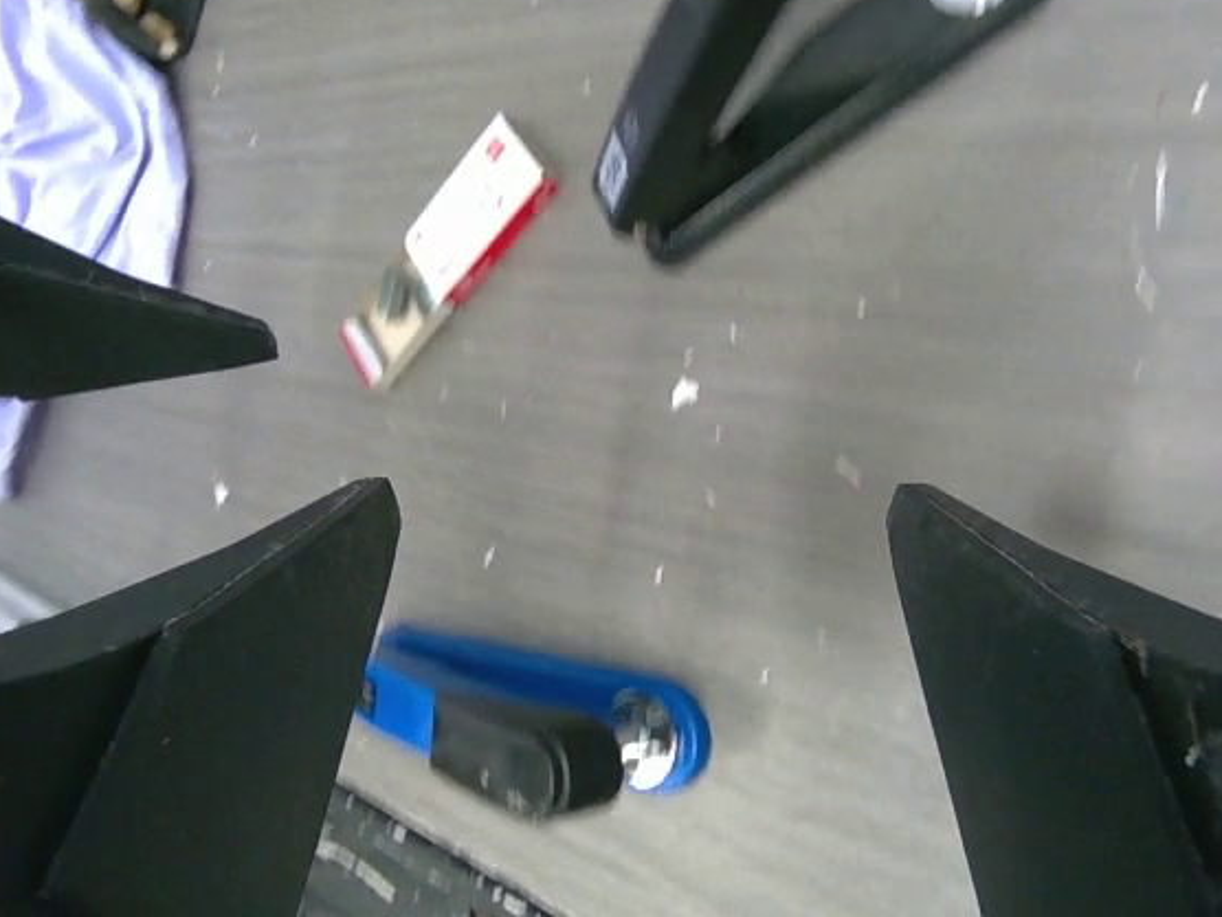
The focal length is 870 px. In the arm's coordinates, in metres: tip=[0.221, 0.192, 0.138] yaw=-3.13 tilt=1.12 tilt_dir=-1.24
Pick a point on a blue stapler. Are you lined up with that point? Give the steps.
Blue stapler: pixel (539, 731)
Going straight down, the gripper lands at: (881, 515)
Offset right in the picture ≈ -0.080 m
Offset up in the picture ≈ -0.060 m
Picture right, in the arm's axes = (cos(yaw), sin(yaw)) = (cos(-3.13), sin(-3.13)) = (-1.000, -0.012)
Picture up, in the arm's axes = (-sin(yaw), cos(yaw)) = (0.012, -1.000)
Move = offset right × picture right + offset up × picture up = -0.080 × (-1.000, -0.012) + (-0.060) × (0.012, -1.000) = (0.079, 0.061) m
New position = tip + move = (0.221, 0.192) + (0.079, 0.061) = (0.300, 0.253) m
Length of the move = √(0.079² + 0.061²) = 0.100 m
Lined up (within 0.02 m)? 0.100 ≥ 0.02, so no
